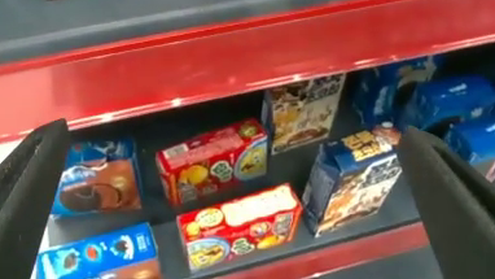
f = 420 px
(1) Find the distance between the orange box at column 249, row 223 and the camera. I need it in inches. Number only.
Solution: 20.4
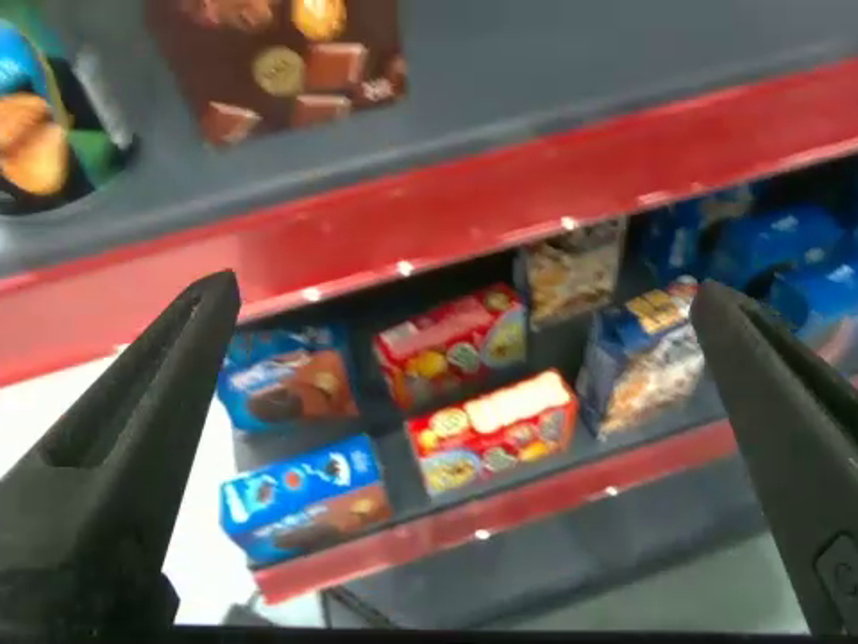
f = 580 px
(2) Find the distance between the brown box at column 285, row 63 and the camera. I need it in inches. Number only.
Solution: 8.9
